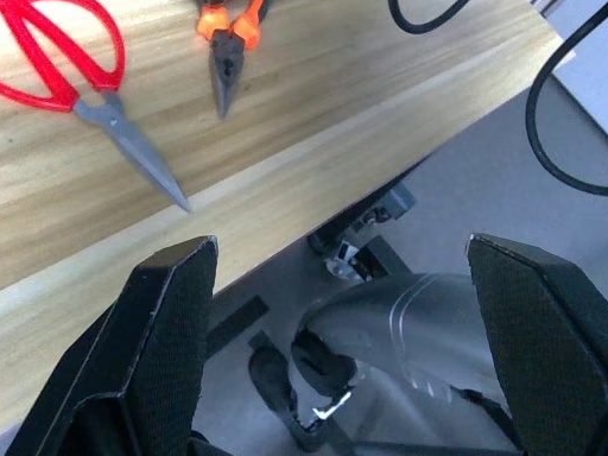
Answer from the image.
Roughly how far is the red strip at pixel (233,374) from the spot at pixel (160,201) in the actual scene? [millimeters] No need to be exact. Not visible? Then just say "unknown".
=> unknown
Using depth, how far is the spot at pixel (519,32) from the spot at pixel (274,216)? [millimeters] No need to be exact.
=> 412
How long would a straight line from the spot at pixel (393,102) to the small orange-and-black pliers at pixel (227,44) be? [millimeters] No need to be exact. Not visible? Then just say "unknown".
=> 141
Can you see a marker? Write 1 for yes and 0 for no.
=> 0
